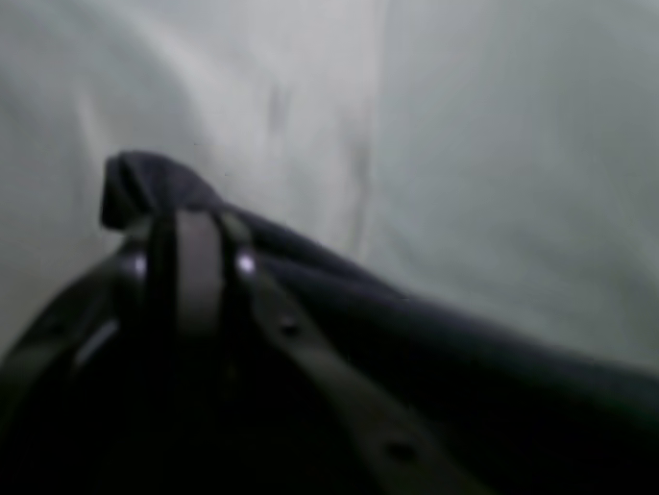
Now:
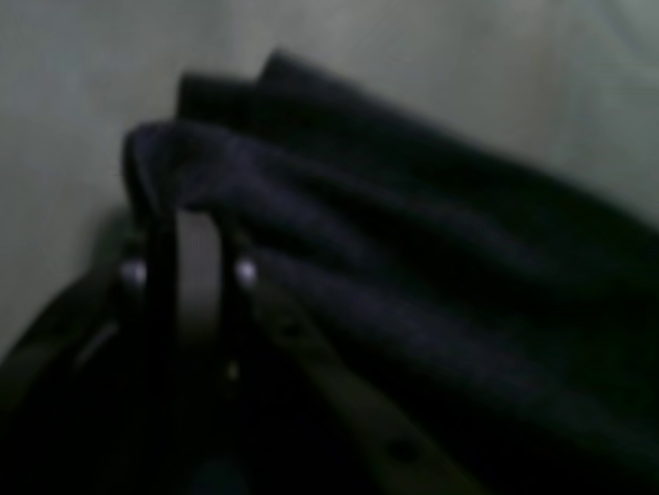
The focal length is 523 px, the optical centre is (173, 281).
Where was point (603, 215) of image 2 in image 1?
hidden
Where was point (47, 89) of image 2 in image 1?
out of view
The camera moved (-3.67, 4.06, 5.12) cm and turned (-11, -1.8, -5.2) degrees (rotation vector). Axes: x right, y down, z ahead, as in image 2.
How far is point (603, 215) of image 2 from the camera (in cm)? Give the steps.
In image 1: hidden, so can't triangulate
Depth ~ 14.4 cm
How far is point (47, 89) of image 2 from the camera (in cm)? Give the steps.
In image 1: out of view, so can't triangulate
Depth ~ 15.7 cm
